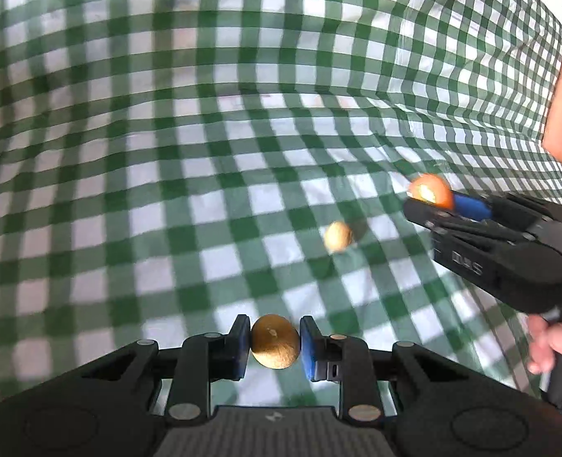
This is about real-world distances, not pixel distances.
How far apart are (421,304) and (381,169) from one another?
0.586ft

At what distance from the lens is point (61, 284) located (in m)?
0.211

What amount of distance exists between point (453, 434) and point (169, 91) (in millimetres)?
446

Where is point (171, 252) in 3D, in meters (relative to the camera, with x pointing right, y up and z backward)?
(-0.096, -0.020, -0.256)

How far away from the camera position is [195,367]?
0.077 metres

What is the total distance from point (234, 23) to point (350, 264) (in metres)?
0.350

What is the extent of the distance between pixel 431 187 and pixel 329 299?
13.0 cm

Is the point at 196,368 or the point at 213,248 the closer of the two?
the point at 196,368

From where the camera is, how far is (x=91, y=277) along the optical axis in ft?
0.733

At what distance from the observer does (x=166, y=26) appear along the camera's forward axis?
0.322 m

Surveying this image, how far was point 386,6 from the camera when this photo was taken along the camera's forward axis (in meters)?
0.380

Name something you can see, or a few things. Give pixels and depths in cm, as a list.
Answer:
- pale tan round fruit (338, 236): 28.2 cm
- small round tan-brown fruit (275, 347): 12.5 cm
- green-and-white checked cloth (162, 179): 29.6 cm

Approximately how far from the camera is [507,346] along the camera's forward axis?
268mm

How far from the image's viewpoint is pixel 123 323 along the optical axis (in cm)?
21.1

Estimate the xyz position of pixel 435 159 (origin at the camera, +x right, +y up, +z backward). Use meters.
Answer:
(0.237, 0.109, -0.423)

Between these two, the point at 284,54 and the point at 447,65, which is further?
the point at 447,65

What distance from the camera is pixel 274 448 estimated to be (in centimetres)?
4.7

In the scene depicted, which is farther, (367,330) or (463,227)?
(367,330)
